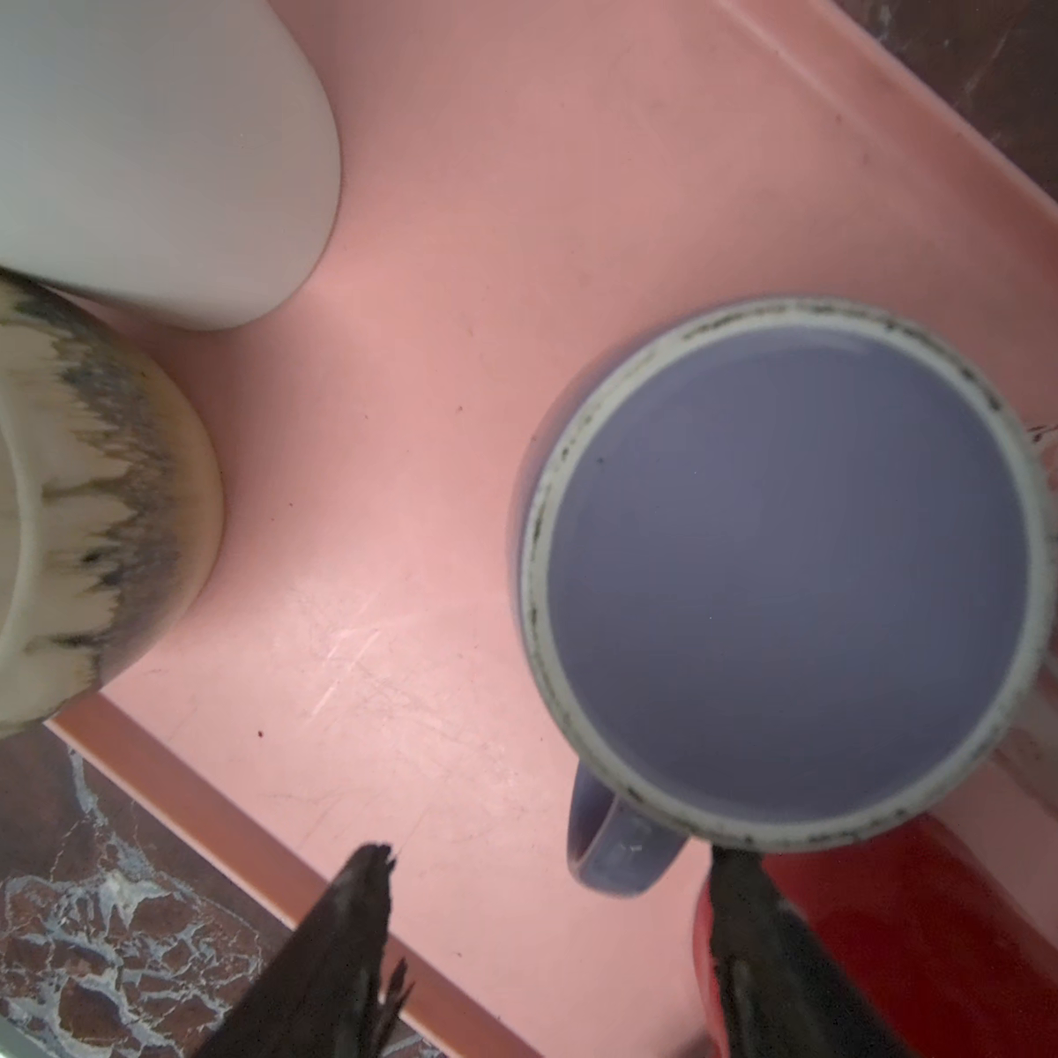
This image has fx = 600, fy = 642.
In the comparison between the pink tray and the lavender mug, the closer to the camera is the lavender mug.
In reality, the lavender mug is 2.9 inches wide.
